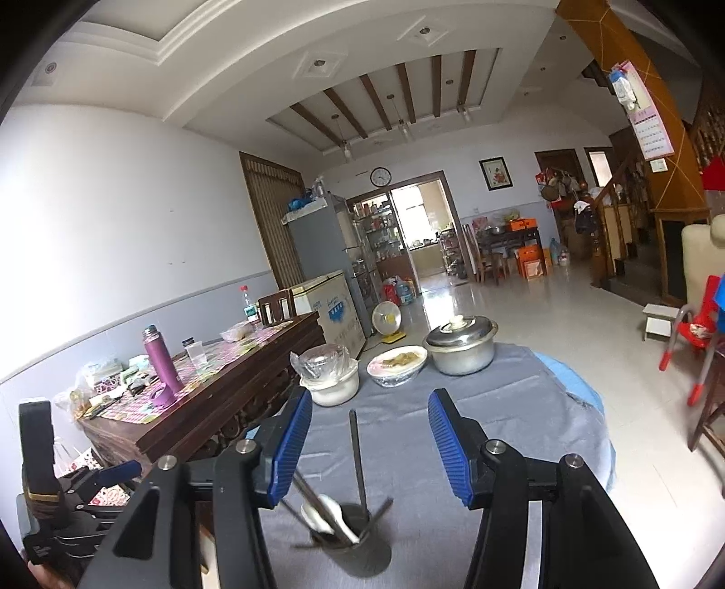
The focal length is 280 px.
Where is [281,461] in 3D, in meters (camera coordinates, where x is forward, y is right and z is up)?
(0.076, -0.027, -0.044)

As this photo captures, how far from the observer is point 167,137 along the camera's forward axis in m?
1.475

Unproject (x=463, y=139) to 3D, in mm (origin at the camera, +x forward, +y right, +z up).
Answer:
(3895, 1673, 3137)

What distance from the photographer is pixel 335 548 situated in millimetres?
240

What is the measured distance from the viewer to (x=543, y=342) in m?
1.838

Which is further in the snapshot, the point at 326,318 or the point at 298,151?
the point at 298,151

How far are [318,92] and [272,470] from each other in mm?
3012

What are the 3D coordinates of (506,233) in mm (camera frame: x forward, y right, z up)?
(3618, 2051, 1275)

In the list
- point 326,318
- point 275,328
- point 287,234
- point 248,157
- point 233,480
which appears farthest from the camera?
point 287,234

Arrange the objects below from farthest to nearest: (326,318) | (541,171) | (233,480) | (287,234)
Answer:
(541,171), (287,234), (326,318), (233,480)

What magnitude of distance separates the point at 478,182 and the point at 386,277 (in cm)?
238.1

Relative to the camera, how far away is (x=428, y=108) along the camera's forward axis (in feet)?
10.093

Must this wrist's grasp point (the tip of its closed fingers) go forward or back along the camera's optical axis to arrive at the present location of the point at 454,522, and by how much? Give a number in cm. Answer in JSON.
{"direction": "forward", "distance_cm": 17.9}

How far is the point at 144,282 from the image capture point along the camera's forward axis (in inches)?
51.51

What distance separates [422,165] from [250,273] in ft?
11.638

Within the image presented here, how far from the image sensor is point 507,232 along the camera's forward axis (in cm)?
360.7

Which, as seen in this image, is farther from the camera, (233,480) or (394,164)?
(394,164)

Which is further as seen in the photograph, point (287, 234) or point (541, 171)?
point (541, 171)

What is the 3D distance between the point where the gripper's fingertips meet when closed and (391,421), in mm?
533

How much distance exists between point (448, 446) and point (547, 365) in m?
0.666

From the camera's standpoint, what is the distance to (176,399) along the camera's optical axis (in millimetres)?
576

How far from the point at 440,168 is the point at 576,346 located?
3832 mm

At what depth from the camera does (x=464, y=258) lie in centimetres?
462.9

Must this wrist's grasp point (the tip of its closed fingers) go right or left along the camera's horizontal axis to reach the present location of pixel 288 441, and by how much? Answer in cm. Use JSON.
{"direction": "left", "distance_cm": 2.7}

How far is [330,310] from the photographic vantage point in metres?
2.383

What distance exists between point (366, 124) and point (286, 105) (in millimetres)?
1561

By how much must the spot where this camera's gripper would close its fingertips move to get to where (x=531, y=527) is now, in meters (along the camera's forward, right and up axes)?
(0.115, 0.218, -0.241)
